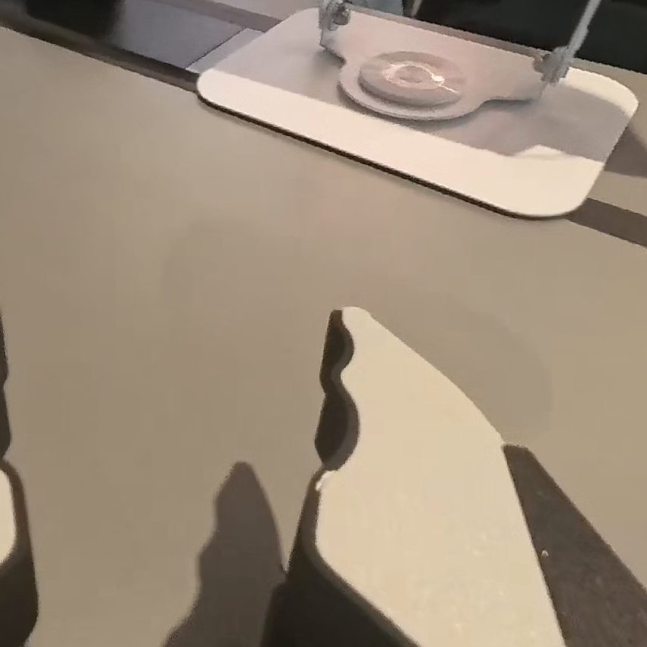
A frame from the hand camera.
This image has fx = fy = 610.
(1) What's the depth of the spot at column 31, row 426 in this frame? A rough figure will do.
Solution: It's about 20cm away.
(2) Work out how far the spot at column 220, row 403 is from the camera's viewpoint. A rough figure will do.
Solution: 23cm, roughly.
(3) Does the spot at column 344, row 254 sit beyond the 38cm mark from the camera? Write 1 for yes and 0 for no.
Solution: 0
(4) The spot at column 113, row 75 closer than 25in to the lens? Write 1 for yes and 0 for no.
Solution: 1
